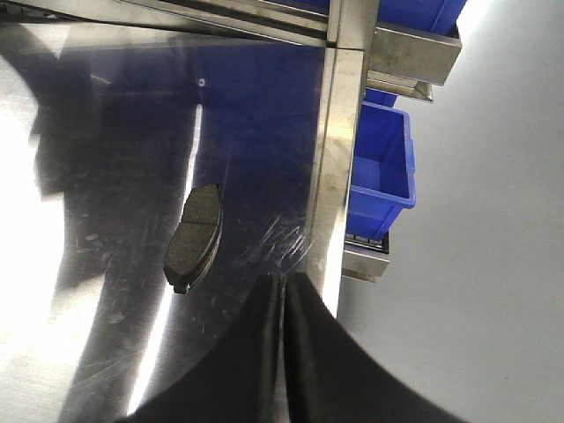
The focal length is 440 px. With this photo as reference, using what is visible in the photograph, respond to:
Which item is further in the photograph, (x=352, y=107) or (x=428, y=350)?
(x=428, y=350)

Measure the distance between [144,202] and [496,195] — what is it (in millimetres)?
1405

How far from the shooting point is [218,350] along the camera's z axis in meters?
0.083

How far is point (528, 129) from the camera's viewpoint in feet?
5.796

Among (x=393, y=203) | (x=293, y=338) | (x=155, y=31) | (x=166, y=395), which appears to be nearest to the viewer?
(x=166, y=395)

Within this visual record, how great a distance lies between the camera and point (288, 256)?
0.369m

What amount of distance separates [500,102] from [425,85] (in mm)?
1367

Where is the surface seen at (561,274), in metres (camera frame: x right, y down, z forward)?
(0.824, 0.229, 1.295)

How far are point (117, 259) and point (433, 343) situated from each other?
39.53 inches

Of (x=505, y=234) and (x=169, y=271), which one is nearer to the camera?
(x=169, y=271)

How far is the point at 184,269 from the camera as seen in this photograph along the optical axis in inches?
13.46

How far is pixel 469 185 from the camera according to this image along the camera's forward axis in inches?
60.73

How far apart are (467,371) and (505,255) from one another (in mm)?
415

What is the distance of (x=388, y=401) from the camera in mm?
66

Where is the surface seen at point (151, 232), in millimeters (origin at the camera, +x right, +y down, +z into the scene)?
(-114, 31, 382)

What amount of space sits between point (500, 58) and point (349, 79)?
6.345ft

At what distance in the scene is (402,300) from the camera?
4.030 ft

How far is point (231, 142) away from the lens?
470 mm

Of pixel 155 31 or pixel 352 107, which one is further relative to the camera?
pixel 155 31

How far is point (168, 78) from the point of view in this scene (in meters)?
0.551

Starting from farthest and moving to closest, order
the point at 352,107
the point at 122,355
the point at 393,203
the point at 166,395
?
the point at 393,203 > the point at 352,107 > the point at 122,355 > the point at 166,395

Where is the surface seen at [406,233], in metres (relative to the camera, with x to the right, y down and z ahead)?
(0.396, 0.115, 1.388)

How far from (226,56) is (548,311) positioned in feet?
3.744
